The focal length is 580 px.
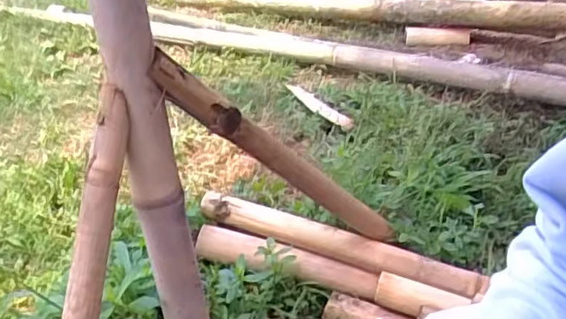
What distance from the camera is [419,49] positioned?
5.454 feet

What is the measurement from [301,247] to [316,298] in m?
0.088

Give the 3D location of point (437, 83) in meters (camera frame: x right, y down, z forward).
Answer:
(0.394, -0.194, 1.487)

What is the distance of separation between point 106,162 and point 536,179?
0.405 m

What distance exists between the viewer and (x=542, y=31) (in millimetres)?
1602

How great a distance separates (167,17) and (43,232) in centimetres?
119.2

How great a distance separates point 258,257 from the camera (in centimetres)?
89.7

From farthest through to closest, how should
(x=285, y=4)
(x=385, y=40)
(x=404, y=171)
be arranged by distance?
(x=285, y=4) → (x=385, y=40) → (x=404, y=171)

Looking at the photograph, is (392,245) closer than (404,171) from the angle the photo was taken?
Yes

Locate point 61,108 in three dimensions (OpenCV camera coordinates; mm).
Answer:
(-590, -136, 1527)

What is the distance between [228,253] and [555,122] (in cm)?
84.4

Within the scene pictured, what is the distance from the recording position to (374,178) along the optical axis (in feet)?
3.628

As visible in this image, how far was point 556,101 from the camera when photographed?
1.386 metres

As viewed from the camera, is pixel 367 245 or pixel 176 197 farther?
pixel 367 245

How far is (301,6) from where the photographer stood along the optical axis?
1.927 meters

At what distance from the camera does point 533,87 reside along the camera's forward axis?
1395 mm

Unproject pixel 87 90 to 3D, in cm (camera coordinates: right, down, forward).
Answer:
(-55.3, -19.7, 162.8)

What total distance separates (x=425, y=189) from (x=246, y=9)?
1162 millimetres

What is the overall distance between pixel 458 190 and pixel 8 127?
108.2 centimetres

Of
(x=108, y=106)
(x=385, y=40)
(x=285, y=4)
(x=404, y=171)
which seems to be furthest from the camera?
(x=285, y=4)

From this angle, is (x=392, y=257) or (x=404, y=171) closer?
(x=392, y=257)

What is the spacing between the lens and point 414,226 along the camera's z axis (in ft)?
3.309

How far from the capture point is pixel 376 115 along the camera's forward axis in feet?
4.449
